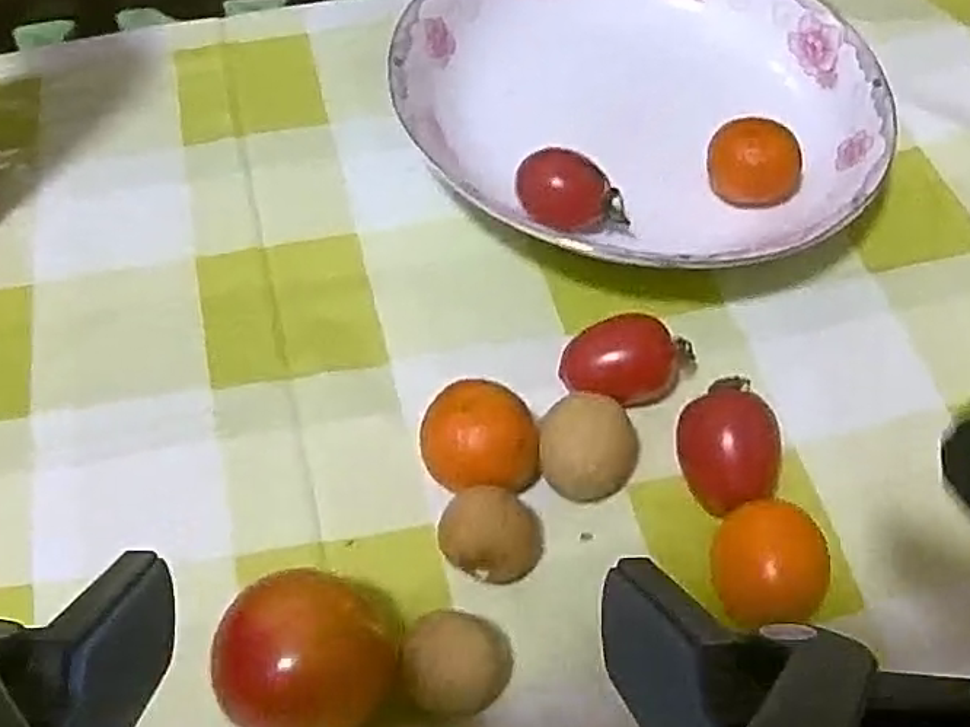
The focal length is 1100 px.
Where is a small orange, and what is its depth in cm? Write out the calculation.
Pixel: (752, 158)
Edge pixels: (755, 118), (755, 207)
Span in pixels = 207 - 118 = 89 px
True span: about 3.1 cm
Depth = focal length * true span / span in pixels = 1100 * 3.1 / 89 = 38.3 cm
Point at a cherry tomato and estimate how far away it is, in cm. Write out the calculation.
Pixel: (562, 188)
Edge pixels: (514, 190), (615, 190)
Span in pixels = 615 - 514 = 101 px
True span: about 3.4 cm
Depth = focal length * true span / span in pixels = 1100 * 3.4 / 101 = 37.0 cm
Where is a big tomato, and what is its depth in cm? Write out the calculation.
Pixel: (306, 654)
Edge pixels: (210, 656), (399, 662)
Span in pixels = sqrt((399 - 210)^2 + (662 - 656)^2) = 189 px
True span: about 4.4 cm
Depth = focal length * true span / span in pixels = 1100 * 4.4 / 189 = 25.6 cm
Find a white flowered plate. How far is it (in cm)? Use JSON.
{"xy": [440, 26], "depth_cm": 40.5}
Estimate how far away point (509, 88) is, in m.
0.407
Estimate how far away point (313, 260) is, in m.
0.365
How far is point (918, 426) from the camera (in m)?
0.318
